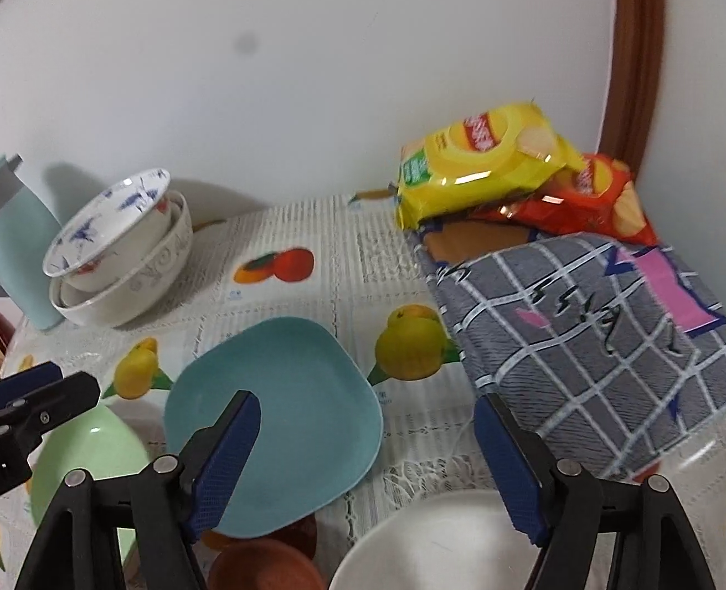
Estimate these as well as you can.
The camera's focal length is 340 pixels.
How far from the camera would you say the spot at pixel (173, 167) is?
approx. 14.4 inches
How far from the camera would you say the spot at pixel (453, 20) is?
approx. 11.2 inches
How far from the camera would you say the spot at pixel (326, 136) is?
approx. 14.8 inches
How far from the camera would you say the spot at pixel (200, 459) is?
approx. 2.9 inches
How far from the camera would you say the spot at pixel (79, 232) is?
approx. 12.3 inches
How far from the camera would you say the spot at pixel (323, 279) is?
approx. 12.4 inches
